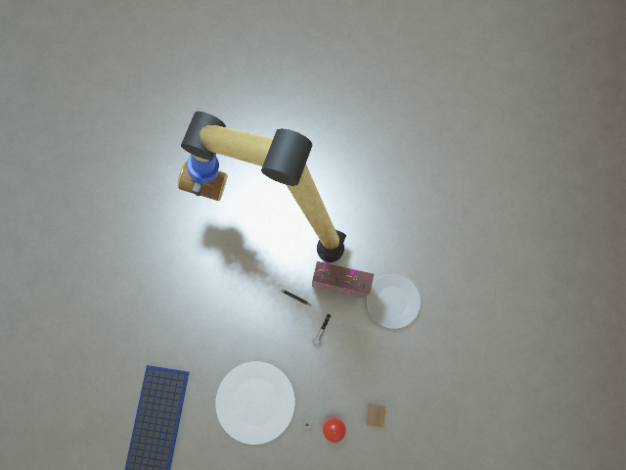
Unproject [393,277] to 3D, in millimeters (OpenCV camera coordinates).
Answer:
(254, 134, 1479)

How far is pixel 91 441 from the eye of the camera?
1.399m

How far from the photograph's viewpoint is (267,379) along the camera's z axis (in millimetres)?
1431

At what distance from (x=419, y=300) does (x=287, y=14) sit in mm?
1093

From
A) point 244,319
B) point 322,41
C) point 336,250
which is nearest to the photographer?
point 336,250

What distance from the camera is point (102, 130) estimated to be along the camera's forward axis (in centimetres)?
158.1

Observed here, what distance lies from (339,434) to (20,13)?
5.841 ft

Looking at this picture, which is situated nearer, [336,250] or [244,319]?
[336,250]

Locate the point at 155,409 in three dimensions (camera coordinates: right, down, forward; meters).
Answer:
(-0.471, 0.521, 1.401)

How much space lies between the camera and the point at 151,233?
151.7cm

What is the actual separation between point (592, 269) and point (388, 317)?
0.677 metres

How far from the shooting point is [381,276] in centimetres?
147.4

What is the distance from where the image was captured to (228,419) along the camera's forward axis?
55.22 inches

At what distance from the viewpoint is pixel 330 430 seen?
1.352 metres

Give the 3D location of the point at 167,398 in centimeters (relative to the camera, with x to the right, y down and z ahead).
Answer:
(-43.6, 48.9, 141.0)

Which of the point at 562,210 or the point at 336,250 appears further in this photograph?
the point at 562,210

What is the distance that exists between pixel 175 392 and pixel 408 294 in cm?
77.2

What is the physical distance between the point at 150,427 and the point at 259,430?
32.4 centimetres

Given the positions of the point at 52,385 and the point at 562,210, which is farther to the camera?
the point at 562,210

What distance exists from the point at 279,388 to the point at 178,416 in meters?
0.309

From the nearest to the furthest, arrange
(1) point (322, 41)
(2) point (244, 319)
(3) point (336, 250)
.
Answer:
(3) point (336, 250), (2) point (244, 319), (1) point (322, 41)

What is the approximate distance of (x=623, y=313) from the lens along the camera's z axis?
4.866 ft

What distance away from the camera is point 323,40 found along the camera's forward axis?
5.417ft
